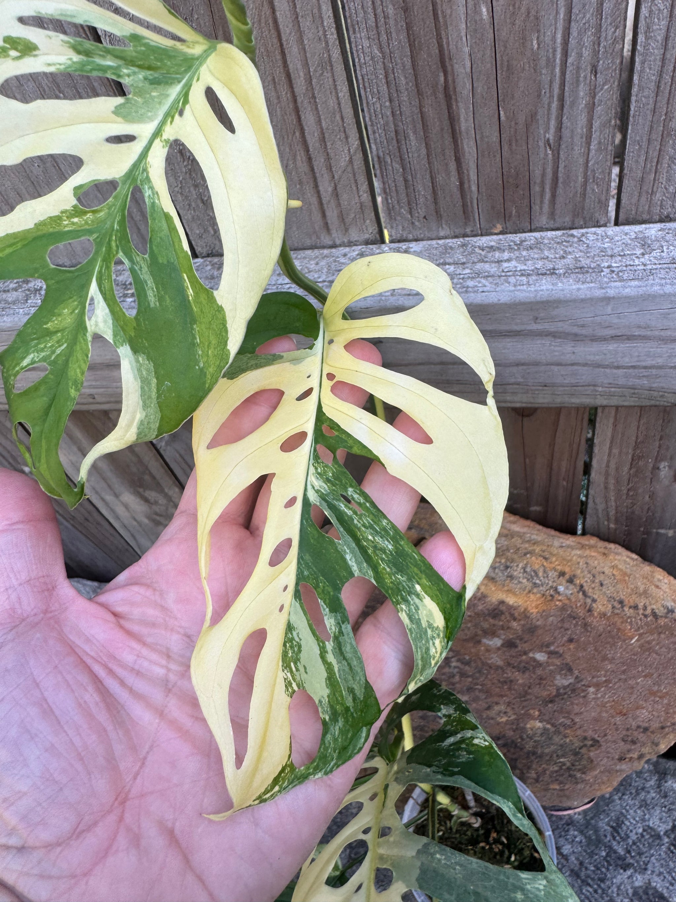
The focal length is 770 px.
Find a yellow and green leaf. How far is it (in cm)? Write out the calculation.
Pixel: (350, 511)
Opposite edges: (264, 799), (404, 258)
Apparent size = sqrt((404 - 264)**2 + (799 - 258)**2) = 559 px
True size ~ 18.0 cm
Distance = focal length * true size / apparent size = 770 * 18.0 / 559 = 24.8 cm
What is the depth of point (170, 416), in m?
0.205
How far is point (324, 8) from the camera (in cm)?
27.0
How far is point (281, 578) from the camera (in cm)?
24.6
